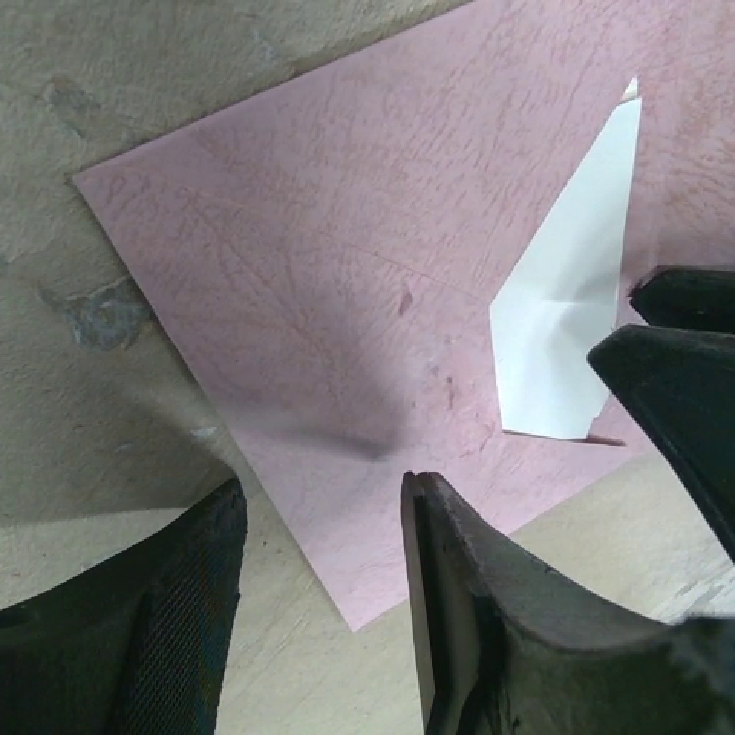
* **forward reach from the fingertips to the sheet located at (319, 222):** 0.6 inches
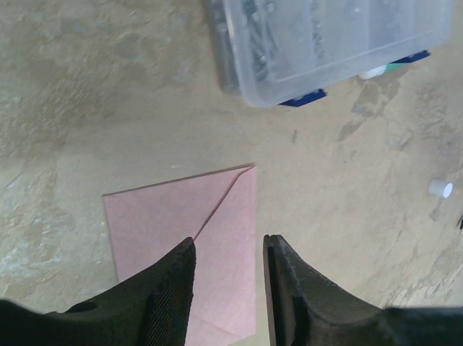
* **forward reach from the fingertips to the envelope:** 2.6 inches
